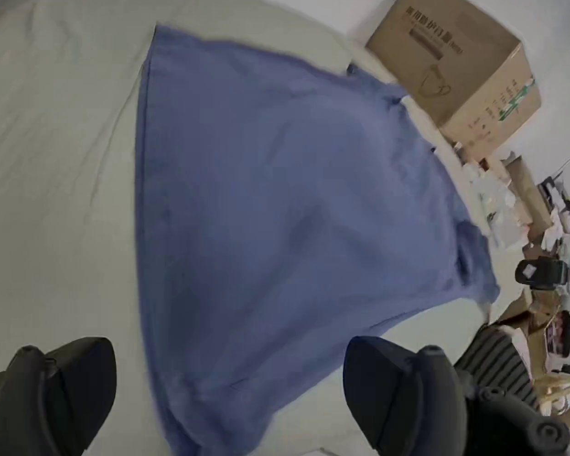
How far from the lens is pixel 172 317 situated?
15.0 centimetres

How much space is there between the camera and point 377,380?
0.078m

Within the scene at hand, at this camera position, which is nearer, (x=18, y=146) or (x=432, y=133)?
(x=18, y=146)

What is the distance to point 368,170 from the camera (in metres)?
0.338

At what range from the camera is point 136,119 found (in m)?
0.201

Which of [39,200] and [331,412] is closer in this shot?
[39,200]

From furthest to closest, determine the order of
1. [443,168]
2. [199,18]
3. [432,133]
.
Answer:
[432,133]
[443,168]
[199,18]

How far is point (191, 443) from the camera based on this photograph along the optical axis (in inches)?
4.65

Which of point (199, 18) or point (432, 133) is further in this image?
point (432, 133)

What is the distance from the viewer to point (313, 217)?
247 millimetres

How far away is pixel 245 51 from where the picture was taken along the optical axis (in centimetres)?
36.8

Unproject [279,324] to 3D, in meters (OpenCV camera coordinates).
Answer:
(-0.002, 0.071, 0.185)

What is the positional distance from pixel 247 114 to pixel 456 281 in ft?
1.243

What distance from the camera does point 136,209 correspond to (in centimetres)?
16.7

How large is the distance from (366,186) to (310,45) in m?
0.476

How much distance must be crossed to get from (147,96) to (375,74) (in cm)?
76.2

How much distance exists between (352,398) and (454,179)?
0.687 m

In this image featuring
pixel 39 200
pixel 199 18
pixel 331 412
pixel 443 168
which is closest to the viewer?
pixel 39 200

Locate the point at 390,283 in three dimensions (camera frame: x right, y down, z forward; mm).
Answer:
(114, 58, 265)

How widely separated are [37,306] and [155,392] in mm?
93

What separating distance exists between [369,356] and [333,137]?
0.298 m

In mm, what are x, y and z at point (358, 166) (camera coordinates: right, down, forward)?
(99, -79, 331)

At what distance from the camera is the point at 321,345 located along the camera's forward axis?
19.4cm
